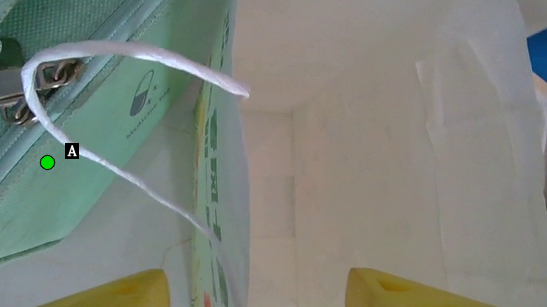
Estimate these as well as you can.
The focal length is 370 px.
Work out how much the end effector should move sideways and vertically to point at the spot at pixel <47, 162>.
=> left 0.088 m; up 0.001 m
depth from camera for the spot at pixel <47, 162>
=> about 0.153 m
